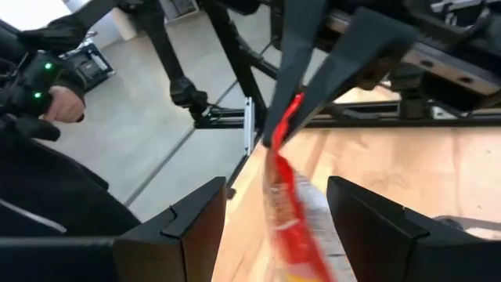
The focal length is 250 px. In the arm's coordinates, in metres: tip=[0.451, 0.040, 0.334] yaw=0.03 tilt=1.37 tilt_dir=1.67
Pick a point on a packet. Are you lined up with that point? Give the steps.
Packet: pixel (293, 211)
Where the gripper would land if it went straight down: (289, 219)
Gap right in the image ~ 0.003 m
Gap up in the image ~ 0.003 m
Image right, in the arm's axes = (cos(yaw), sin(yaw)) = (cos(0.03), sin(0.03)) = (1.000, 0.030)
Image up, in the arm's axes = (-sin(yaw), cos(yaw)) = (-0.030, 1.000)
Move = gap right * image right + gap up * image up = 0.003 * (1.000, 0.030) + 0.003 * (-0.030, 1.000) = (0.003, 0.003) m
Goal = tip + move = (0.451, 0.040) + (0.003, 0.003) = (0.454, 0.043) m
Distance to move = sqrt(0.003**2 + 0.003**2) = 0.004 m
Lined up (within 0.02 m)? 0.004 < 0.02, so yes
